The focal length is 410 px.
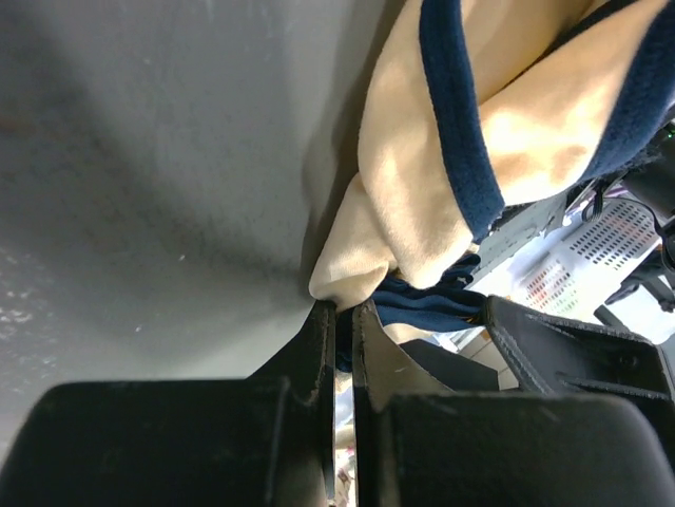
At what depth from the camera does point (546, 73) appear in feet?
0.267

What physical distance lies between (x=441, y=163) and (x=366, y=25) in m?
0.031

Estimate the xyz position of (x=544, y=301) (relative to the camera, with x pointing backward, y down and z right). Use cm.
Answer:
(-76.4, 8.8, 37.6)

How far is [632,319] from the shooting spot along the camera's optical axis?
2.619ft

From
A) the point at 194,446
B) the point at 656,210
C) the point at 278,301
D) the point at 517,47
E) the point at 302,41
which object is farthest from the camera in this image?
the point at 656,210

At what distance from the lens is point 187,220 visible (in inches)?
2.95

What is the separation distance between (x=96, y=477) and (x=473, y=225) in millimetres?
83

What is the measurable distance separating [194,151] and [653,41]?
0.082m

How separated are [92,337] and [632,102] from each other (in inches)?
4.53

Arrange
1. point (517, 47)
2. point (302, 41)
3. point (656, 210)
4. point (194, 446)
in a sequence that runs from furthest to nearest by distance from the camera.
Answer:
point (656, 210) → point (517, 47) → point (302, 41) → point (194, 446)

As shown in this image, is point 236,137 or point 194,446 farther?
point 236,137

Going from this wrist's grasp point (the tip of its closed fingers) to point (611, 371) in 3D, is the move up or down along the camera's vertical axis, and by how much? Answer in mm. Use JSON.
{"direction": "down", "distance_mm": 29}

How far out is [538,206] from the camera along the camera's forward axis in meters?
0.312

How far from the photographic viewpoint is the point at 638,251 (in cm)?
67.2

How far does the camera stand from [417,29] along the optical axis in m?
0.071

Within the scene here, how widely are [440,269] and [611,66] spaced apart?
0.183 feet

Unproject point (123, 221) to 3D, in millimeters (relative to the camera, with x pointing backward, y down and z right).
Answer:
(-65, -5, -35)

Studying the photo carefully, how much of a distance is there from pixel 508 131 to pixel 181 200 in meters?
0.067

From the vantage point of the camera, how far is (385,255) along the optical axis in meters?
0.112

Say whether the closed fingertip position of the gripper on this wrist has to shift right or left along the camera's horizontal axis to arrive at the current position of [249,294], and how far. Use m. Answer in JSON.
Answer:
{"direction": "left", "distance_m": 0.027}

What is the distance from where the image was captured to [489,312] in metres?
0.147

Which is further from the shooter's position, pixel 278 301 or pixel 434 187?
pixel 278 301

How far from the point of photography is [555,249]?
0.725 meters

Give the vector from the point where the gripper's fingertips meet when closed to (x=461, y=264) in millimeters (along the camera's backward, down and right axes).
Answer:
(-11, -15, 45)

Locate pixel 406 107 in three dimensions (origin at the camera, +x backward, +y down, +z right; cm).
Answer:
(-8.0, -2.8, 1.2)

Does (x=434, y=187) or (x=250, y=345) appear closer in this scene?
(x=434, y=187)

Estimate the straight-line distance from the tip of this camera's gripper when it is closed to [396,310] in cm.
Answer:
1.9
